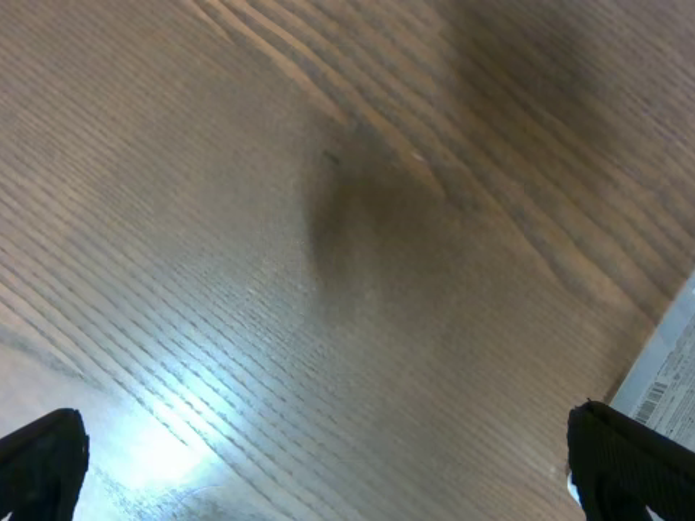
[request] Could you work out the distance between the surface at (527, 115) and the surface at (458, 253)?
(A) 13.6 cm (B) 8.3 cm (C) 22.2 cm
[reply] (B) 8.3 cm
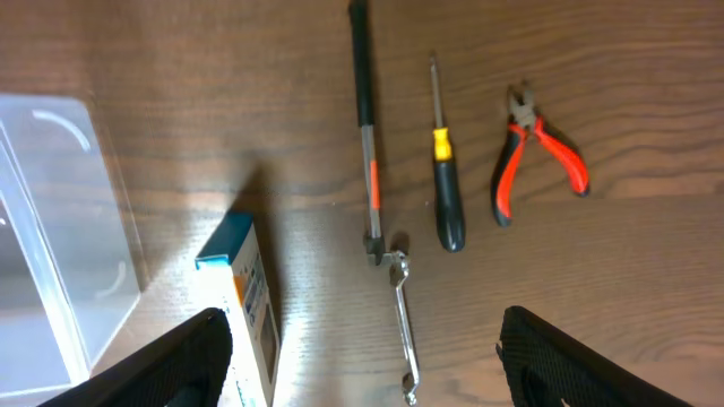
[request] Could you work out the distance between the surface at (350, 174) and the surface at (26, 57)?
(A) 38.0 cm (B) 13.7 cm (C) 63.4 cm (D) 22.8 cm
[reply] (D) 22.8 cm
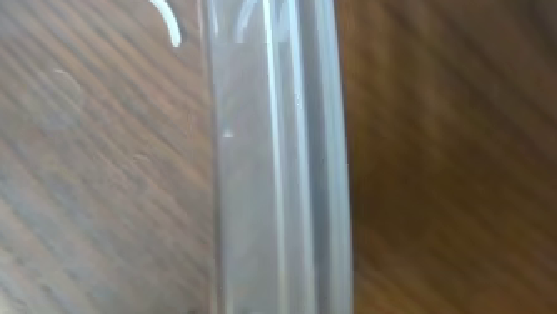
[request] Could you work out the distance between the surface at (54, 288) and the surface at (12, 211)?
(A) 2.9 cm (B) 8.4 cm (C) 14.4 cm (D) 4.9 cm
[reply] (A) 2.9 cm
